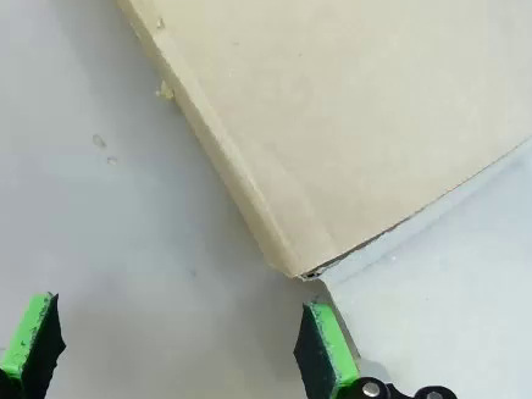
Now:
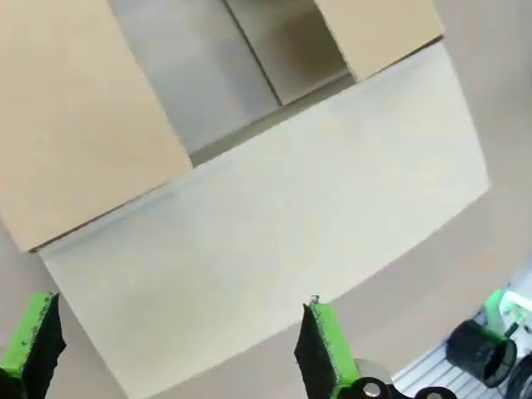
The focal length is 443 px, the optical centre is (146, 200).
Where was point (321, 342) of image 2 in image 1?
on the gripper
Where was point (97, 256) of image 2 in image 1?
[425, 281]
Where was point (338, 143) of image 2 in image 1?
out of view
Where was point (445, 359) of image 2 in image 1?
out of view
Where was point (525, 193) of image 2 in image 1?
out of view
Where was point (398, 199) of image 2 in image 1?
out of view
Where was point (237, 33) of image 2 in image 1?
out of view
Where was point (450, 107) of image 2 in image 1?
out of view
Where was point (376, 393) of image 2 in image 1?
on the gripper
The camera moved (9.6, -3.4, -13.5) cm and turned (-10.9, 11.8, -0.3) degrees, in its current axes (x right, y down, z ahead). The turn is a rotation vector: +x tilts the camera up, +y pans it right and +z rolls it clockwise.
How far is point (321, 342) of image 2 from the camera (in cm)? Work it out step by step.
In image 1: it moves with the camera, so can't triangulate
Depth ≈ 11.4 cm
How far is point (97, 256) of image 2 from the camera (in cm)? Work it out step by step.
In image 1: (425, 281)
Lens distortion: too large to triangulate
Depth ≈ 28.0 cm
